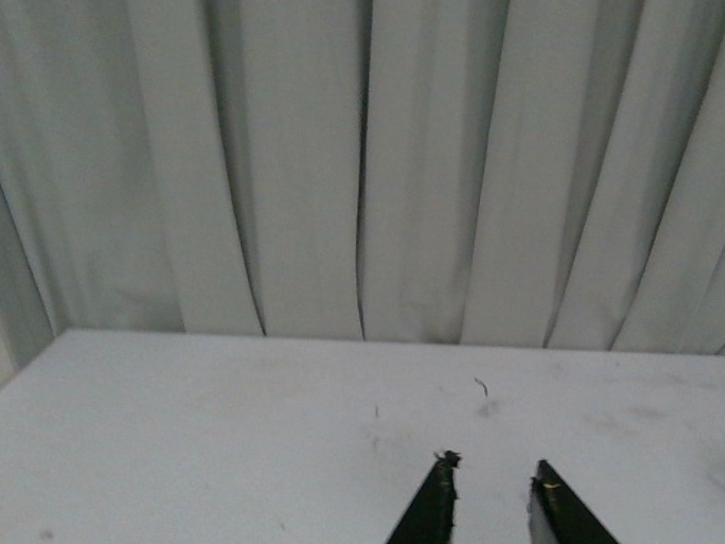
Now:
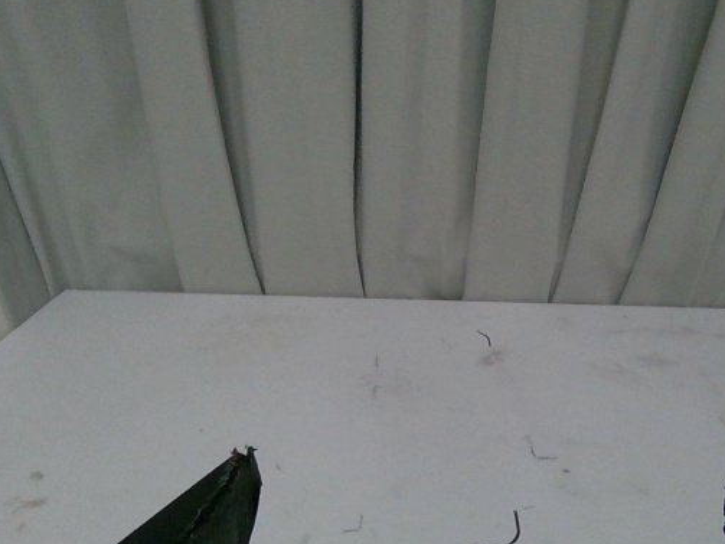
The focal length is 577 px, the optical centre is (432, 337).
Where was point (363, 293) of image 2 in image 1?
[363, 336]
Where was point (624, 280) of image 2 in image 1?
[618, 328]
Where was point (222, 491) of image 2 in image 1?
on the gripper
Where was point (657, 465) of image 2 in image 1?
[647, 526]
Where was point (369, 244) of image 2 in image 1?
[370, 291]
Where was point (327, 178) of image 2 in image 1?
[331, 229]
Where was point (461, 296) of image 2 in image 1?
[459, 340]
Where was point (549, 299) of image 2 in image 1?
[545, 344]
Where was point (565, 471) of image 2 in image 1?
hidden
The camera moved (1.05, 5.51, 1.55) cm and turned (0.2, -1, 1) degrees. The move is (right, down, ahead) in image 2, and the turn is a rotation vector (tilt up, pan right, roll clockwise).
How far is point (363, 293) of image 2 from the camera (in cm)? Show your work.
Match in image 1: (363, 336)
Lens distortion: small
Without the rotation = (363, 336) rotated by (-0.2, 1, -1) degrees = (373, 339)
Disparity in y = 339 − 293 = 46 px
Pixels from centre = 339 − 337 = 2 px
Depth = (focal length × move down − pixels from centre × move ahead) / disparity = (577 × 5.51 − 2 × 1.55) / 46 = (3179.27 − 3.1) / 46 = 3176.17 / 46 = 69.0 cm
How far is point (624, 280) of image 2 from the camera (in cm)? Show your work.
Match in image 1: (618, 328)
Lens distortion: small
Without the rotation = (618, 328) rotated by (-0.2, 1, -1) degrees = (629, 327)
Disparity in y = 327 − 280 = 47 px
Pixels from centre = 327 − 337 = -10 px
Depth = (focal length × move down − pixels from centre × move ahead) / disparity = (577 × 5.51 − (-10) × 1.55) / 47 = (3179.27 − (-15.5)) / 47 = 3194.77 / 47 = 68.0 cm
